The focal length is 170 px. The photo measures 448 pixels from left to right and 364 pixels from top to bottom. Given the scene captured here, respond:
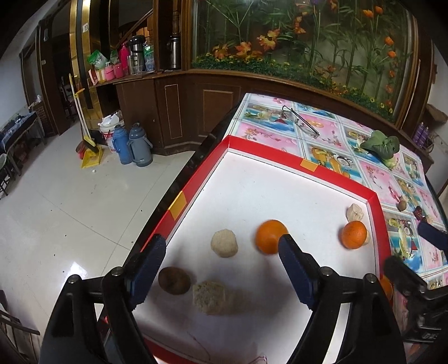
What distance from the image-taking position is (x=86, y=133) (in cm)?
127.9

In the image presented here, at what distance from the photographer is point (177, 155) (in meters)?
1.439

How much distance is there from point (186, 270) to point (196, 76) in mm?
1229

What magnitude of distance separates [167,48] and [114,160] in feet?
3.594

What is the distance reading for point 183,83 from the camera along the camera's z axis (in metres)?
1.054

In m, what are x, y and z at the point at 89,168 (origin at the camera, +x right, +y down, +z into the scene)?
(-1.284, -0.203, 1.301)

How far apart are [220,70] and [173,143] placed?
71.6cm

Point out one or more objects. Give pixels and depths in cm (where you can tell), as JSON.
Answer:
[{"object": "brown fruit", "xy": [173, 280], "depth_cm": 10.8}, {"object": "beige chunk", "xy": [210, 297], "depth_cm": 9.9}, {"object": "round beige fruit", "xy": [225, 243], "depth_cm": 13.6}, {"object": "tiled floor", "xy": [70, 201]}, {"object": "orange", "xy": [269, 236], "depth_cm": 13.2}]

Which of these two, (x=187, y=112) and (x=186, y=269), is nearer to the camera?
(x=186, y=269)

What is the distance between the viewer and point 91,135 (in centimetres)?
138.3

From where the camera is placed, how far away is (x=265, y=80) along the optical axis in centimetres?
93.3

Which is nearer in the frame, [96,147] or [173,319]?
[173,319]

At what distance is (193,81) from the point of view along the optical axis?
1.036 m

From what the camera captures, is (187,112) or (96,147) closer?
(187,112)

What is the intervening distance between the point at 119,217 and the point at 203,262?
3.576 feet

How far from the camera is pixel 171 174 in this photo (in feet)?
4.213

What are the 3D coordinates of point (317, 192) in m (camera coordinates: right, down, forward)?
(0.128, 0.003, 0.208)

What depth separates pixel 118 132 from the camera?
114.2cm
